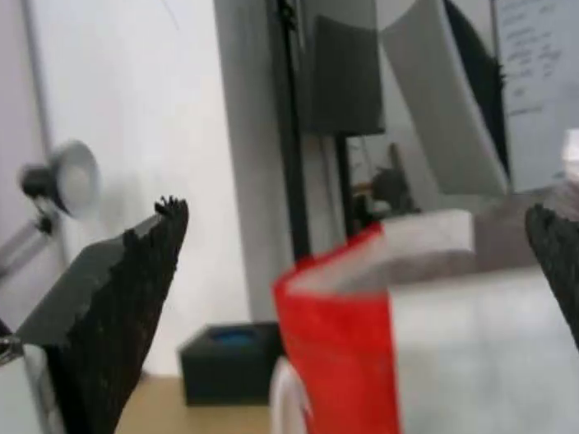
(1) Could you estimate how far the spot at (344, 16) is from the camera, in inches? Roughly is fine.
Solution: About 47 inches.
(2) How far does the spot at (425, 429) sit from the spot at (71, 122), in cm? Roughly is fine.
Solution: About 110 centimeters, straight-line.
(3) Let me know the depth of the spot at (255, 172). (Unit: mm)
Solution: Estimated at 1002 millimeters.
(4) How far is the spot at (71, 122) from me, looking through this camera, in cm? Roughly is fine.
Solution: 107 centimeters or so.
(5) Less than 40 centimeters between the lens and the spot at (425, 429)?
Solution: yes
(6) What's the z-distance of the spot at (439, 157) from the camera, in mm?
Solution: That's 1913 millimeters.
